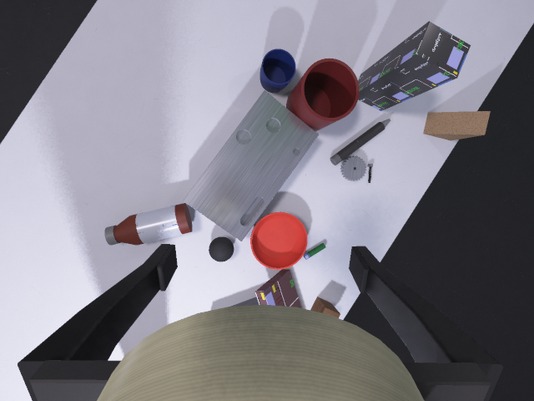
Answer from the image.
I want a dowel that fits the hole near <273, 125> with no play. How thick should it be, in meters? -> 0.023
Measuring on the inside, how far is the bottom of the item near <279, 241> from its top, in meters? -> 0.026
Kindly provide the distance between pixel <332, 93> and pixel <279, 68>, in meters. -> 0.102
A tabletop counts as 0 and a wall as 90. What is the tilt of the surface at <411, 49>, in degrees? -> 90
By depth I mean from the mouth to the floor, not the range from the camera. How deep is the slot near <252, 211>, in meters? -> 0.016
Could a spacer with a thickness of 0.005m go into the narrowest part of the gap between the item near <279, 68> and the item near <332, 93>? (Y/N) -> Y
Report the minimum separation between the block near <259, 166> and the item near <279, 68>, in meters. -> 0.016
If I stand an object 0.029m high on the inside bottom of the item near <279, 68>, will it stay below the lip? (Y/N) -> Y
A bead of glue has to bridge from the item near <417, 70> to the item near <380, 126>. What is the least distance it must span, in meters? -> 0.018
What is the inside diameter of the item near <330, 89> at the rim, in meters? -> 0.079
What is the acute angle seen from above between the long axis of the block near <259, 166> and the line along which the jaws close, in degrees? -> 54
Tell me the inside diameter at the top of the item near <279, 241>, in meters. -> 0.095
